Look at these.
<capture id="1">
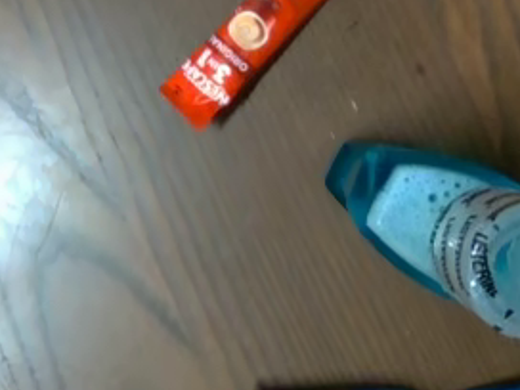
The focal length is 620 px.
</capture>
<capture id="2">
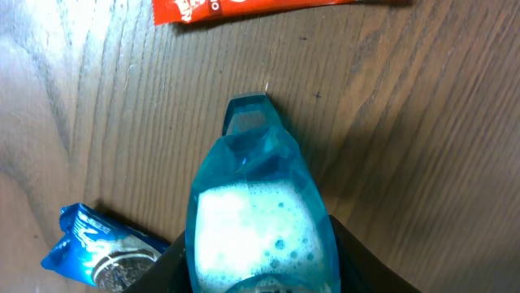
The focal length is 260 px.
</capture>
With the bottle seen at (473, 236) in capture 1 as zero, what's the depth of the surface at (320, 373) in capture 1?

Depth difference is 0.178 meters.

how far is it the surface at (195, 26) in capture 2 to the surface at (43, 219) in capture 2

Roughly 0.183 meters.

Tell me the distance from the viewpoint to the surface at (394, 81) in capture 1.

Close to 0.301 meters.

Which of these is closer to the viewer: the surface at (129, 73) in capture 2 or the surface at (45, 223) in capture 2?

That would be the surface at (129, 73) in capture 2.

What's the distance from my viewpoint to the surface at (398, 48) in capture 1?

It's about 0.299 meters away.

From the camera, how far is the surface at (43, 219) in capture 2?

Roughly 0.198 meters.

